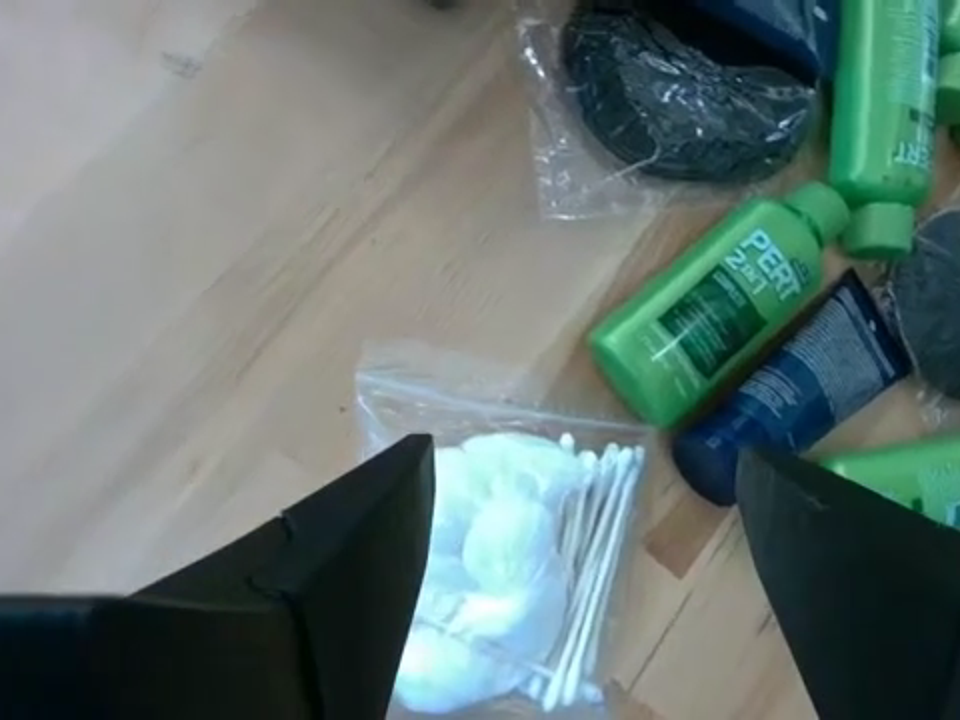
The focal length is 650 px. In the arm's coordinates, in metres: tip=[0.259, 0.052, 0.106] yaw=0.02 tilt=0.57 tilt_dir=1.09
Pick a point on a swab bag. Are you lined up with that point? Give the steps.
Swab bag: at (507, 541)
Going straight down, the gripper lands at: (485, 472)
Gap right in the image: about 0.005 m
Gap up in the image: about -0.018 m
Image right, in the arm's axes = (cos(yaw), sin(yaw)) = (cos(0.02), sin(0.02)) = (1.000, 0.020)
Image up, in the arm's axes = (-sin(yaw), cos(yaw)) = (-0.020, 1.000)
Move = gap right * image right + gap up * image up = 0.005 * (1.000, 0.020) + (-0.018) * (-0.020, 1.000) = (0.005, -0.018) m
New position = tip + move = (0.259, 0.052) + (0.005, -0.018) = (0.264, 0.034) m
Distance to move = sqrt(0.005^2 + (-0.018)^2) = 0.019 m
Lined up (within 0.02 m)? 0.019 < 0.02, so yes
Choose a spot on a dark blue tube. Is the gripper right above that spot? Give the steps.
Dark blue tube: at (795, 381)
Going straight down, the gripper lands at: (485, 472)
Gap right in the image: about 0.100 m
Gap up in the image: about 0.029 m
Image right, in the arm's axes = (cos(yaw), sin(yaw)) = (cos(0.02), sin(0.02)) = (1.000, 0.020)
Image up, in the arm's axes = (-sin(yaw), cos(yaw)) = (-0.020, 1.000)
Move = gap right * image right + gap up * image up = 0.100 * (1.000, 0.020) + 0.029 * (-0.020, 1.000) = (0.099, 0.031) m
New position = tip + move = (0.259, 0.052) + (0.099, 0.031) = (0.358, 0.083) m
Distance to move = sqrt(0.099^2 + 0.031^2) = 0.104 m
Lined up (within 0.02 m)? 0.104 >= 0.02, so no
